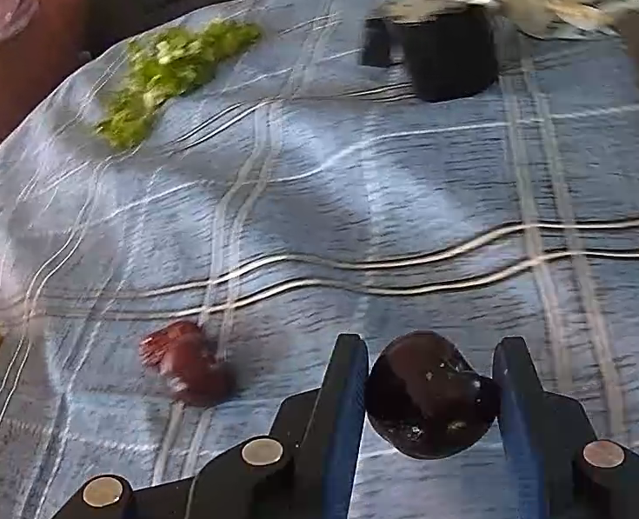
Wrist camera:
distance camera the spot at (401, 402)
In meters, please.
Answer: Estimated at 0.110 meters.
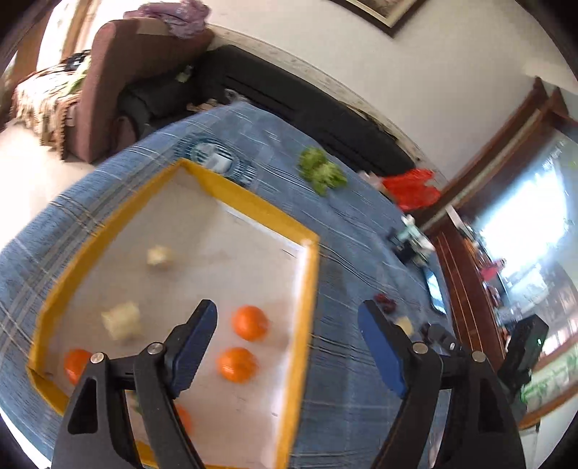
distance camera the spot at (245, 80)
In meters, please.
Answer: Estimated at 1.166 meters.
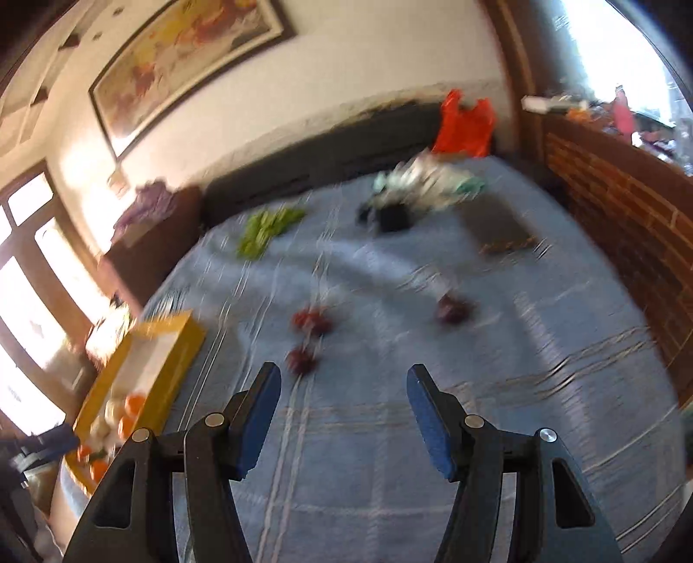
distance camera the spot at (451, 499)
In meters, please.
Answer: Estimated at 0.125 meters.
